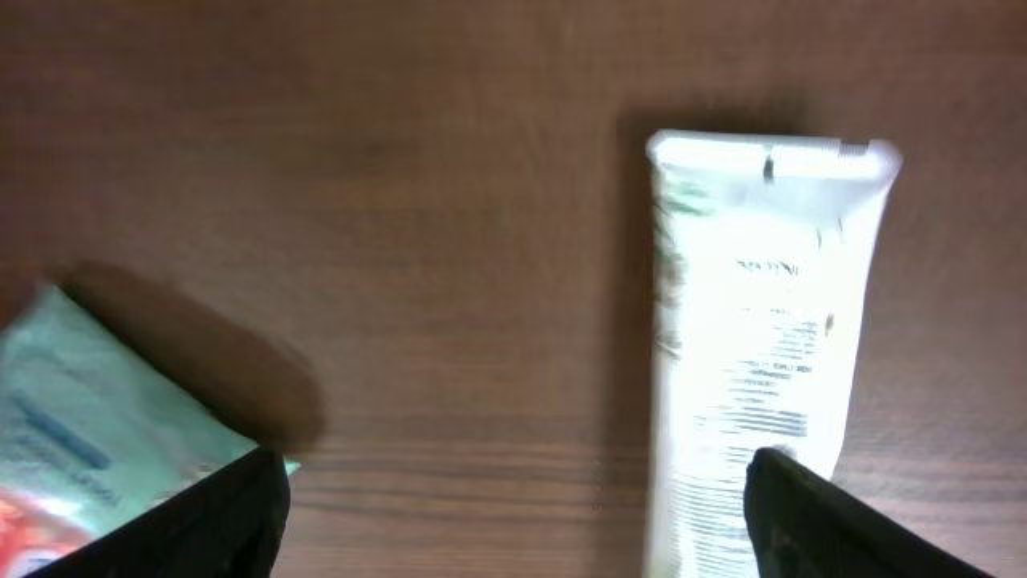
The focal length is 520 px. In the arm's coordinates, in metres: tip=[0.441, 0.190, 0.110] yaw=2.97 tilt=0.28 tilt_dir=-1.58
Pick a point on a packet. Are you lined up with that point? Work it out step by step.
Packet: at (113, 440)
Going straight down, the gripper lands at: (523, 330)
Gap right in the picture ≈ -0.148 m
Gap up in the picture ≈ -0.036 m
Picture right, in the arm's axes = (cos(yaw), sin(yaw)) = (cos(2.97), sin(2.97)) = (-0.985, 0.171)
Picture up, in the arm's axes = (-sin(yaw), cos(yaw)) = (-0.171, -0.985)
Move = gap right * picture right + gap up * picture up = -0.148 * (-0.985, 0.171) + (-0.036) * (-0.171, -0.985) = (0.152, 0.010) m
New position = tip + move = (0.441, 0.190) + (0.152, 0.010) = (0.593, 0.200) m
Length of the move = sqrt(0.152^2 + 0.010^2) = 0.152 m
Lined up (within 0.02 m)? 0.152 >= 0.02, so no
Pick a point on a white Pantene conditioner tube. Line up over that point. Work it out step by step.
White Pantene conditioner tube: at (767, 199)
Going straight down, the gripper lands at: (523, 330)
Gap right in the picture ≈ 0.081 m
Gap up in the picture ≈ 0.052 m
Picture right, in the arm's axes = (cos(yaw), sin(yaw)) = (cos(2.97), sin(2.97)) = (-0.985, 0.171)
Picture up, in the arm's axes = (-sin(yaw), cos(yaw)) = (-0.171, -0.985)
Move = gap right * picture right + gap up * picture up = 0.081 * (-0.985, 0.171) + 0.052 * (-0.171, -0.985) = (-0.089, -0.037) m
New position = tip + move = (0.441, 0.190) + (-0.089, -0.037) = (0.352, 0.153) m
Length of the move = sqrt((-0.089)^2 + (-0.037)^2) = 0.096 m
Lined up before moving (within 0.02 m)? 0.096 >= 0.02, so no
